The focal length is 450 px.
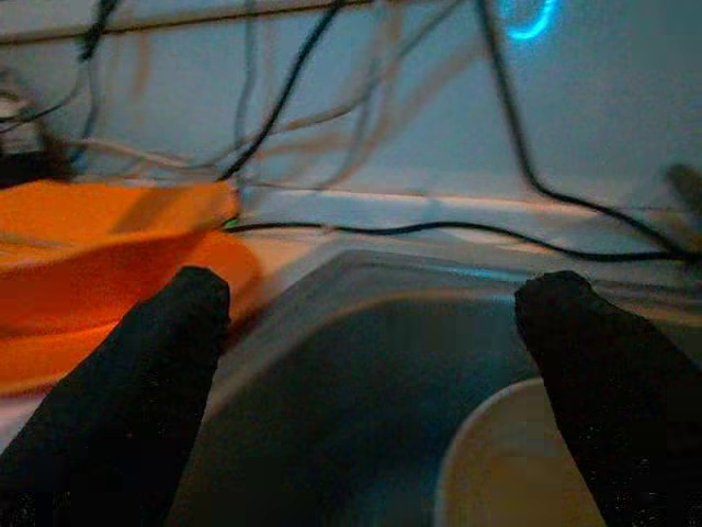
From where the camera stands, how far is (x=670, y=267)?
303 mm

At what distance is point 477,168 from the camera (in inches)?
14.31

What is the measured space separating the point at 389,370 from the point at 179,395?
0.22 m

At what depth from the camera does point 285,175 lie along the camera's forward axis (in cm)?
44.0

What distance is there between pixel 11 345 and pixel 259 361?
0.12 m

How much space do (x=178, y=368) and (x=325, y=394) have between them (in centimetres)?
19.1

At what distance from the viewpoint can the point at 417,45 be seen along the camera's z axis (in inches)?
13.55

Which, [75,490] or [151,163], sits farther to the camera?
[151,163]

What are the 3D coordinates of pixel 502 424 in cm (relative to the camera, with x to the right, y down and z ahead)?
(9.1, 10.2, 26.5)

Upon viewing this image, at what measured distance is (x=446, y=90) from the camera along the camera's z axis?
1.145 feet

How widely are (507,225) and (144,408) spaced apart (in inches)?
13.13

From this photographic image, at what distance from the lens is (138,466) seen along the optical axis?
0.06 metres

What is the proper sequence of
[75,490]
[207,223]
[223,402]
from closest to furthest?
[75,490] → [223,402] → [207,223]

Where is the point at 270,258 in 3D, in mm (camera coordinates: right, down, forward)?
(-65, 3, 352)

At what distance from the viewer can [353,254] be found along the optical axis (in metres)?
0.35

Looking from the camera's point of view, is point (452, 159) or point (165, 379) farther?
point (452, 159)

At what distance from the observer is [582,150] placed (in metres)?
0.32
